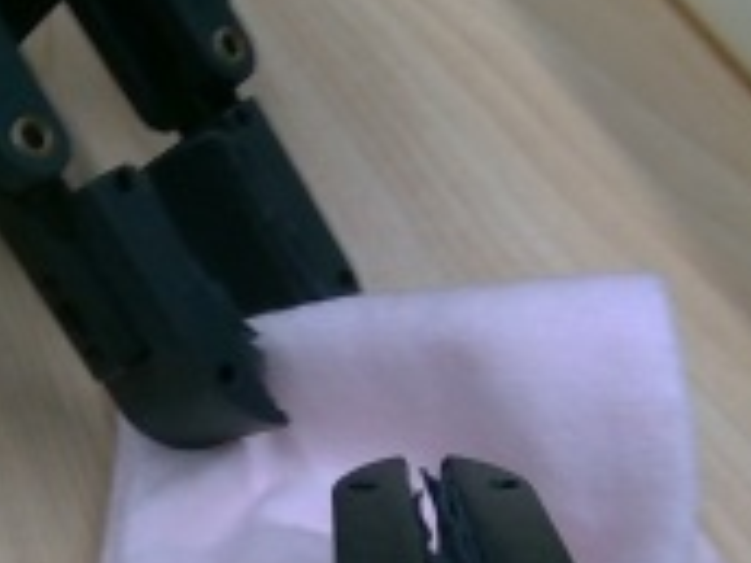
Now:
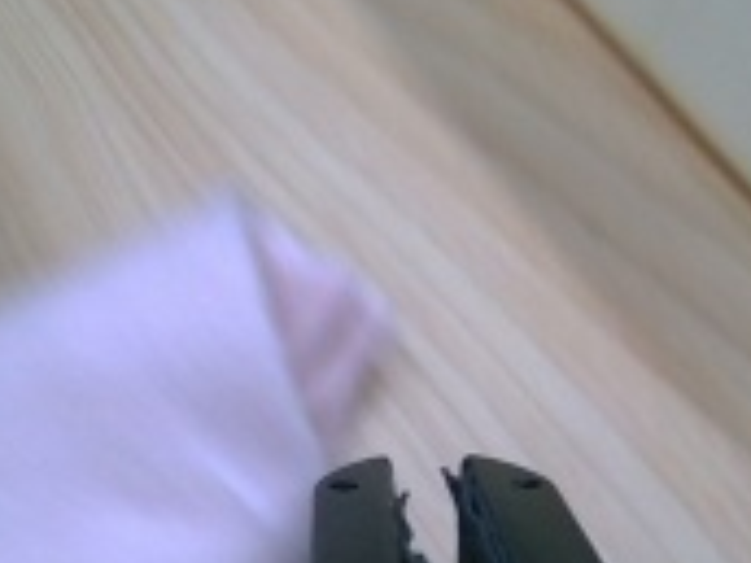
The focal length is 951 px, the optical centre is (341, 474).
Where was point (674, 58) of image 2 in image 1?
out of view
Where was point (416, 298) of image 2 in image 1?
[721, 474]
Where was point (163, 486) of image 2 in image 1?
out of view
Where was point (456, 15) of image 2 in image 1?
[748, 201]
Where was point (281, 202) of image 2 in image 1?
hidden
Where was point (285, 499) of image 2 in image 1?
out of view
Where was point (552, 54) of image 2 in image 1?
out of view
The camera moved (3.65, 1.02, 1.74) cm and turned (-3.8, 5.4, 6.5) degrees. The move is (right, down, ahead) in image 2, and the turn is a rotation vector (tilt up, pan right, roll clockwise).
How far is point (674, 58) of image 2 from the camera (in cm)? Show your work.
Same point in image 1: out of view, so can't triangulate
Depth ≈ 16.7 cm
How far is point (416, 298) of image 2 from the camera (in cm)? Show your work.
Same point in image 1: (721, 474)
Lens distortion: small
Corrected for the turn = (721, 474) rotated by (3.8, -5.4, -6.5) degrees = (616, 375)
Parallax in x = 616 - 416 = 200 px
Pixels from centre = 616 - 341 = 275 px
Depth = (focal length × move right - pixels from centre × move ahead) / parallax = (951 × 3.65 - 275 × 1.74) / 200 = (3471.15 - 478.5) / 200 = 2992.65 / 200 = 15.0 cm
